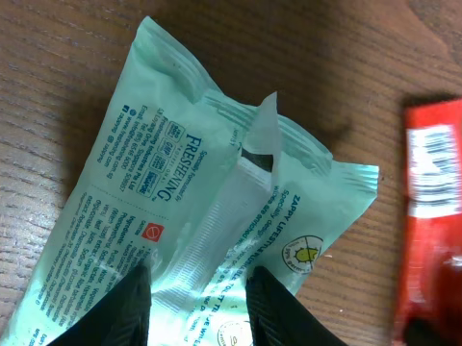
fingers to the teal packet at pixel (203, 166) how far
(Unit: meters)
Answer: Approx. 0.036 m
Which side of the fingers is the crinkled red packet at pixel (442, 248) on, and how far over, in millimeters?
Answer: 98 mm to the right
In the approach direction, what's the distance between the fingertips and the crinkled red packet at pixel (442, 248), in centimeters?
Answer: Approx. 2.6 cm
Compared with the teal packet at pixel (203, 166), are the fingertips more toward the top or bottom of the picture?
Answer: Bottom
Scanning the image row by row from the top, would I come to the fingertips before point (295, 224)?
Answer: No
